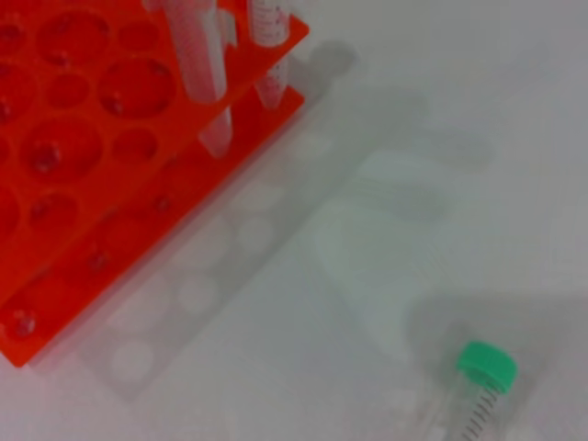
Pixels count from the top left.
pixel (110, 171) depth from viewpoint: 8.5 inches
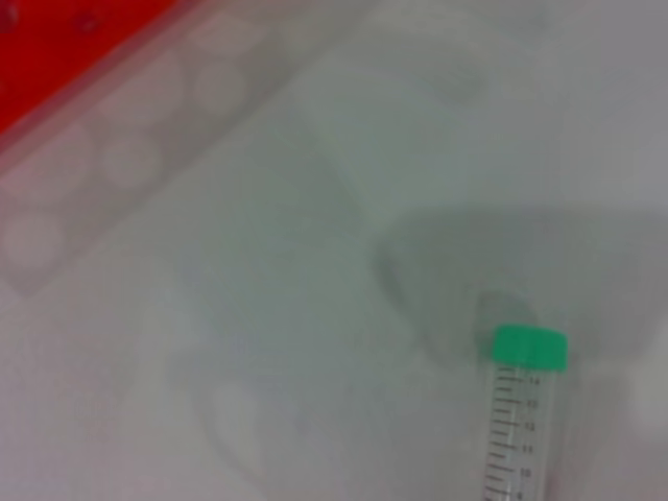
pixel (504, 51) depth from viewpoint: 9.7 inches
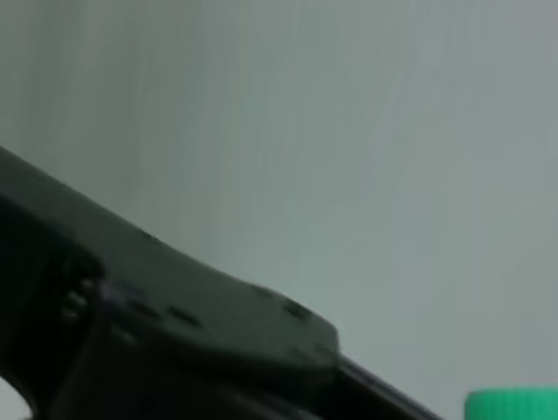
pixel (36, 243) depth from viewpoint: 6.7 inches
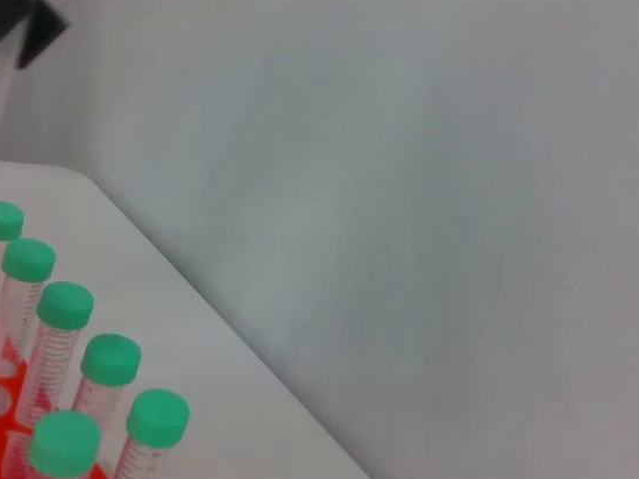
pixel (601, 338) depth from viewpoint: 14.6 inches
